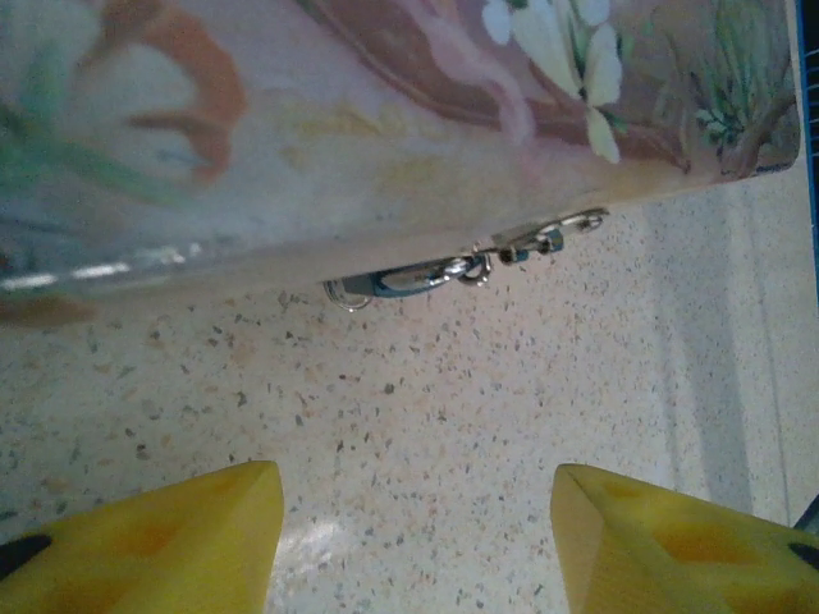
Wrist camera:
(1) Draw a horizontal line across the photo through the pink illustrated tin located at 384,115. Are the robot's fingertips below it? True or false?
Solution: true
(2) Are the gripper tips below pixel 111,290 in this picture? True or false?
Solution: true
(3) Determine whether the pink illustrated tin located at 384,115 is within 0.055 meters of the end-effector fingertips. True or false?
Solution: false
